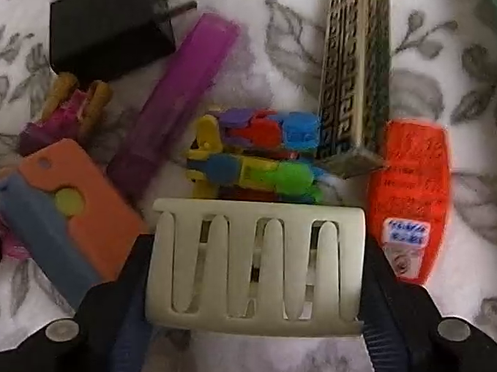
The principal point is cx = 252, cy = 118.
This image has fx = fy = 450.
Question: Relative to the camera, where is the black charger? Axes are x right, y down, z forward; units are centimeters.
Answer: [-5.8, -4.3, 17.6]

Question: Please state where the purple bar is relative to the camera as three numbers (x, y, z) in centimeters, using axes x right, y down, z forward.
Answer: [-3.0, -1.1, 17.7]

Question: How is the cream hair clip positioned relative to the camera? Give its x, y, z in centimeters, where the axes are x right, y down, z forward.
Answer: [0.1, 3.2, 10.1]

